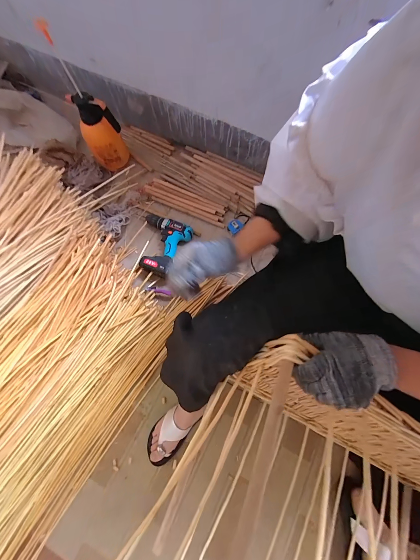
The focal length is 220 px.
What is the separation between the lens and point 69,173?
782mm

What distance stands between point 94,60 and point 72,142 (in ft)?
0.993

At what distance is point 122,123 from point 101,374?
0.962 meters

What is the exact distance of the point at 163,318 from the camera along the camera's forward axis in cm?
70.9

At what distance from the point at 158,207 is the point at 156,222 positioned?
0.246ft

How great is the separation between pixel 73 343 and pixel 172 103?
83.6 cm

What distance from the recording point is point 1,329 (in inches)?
24.98

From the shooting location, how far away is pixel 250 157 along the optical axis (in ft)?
2.657

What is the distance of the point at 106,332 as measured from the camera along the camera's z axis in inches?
25.36

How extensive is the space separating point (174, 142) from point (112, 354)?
83.5 centimetres

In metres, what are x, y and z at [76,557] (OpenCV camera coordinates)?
(-0.347, 0.723, 0.574)

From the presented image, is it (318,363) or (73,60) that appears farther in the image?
(73,60)

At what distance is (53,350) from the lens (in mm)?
628

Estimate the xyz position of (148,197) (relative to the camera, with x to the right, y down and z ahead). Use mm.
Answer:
(-240, -323, 859)

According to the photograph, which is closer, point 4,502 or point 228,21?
point 228,21

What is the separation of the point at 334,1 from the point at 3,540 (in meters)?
1.400

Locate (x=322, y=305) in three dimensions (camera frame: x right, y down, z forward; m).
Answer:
(0.198, 0.044, 0.387)

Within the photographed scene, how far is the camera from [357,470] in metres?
0.602

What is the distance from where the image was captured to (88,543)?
1.913 ft

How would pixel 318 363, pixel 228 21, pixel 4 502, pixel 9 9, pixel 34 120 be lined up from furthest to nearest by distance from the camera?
pixel 34 120, pixel 9 9, pixel 4 502, pixel 228 21, pixel 318 363

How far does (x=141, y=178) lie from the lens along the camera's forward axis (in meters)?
0.877

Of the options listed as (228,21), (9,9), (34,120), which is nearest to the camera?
(228,21)

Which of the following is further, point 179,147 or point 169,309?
point 179,147
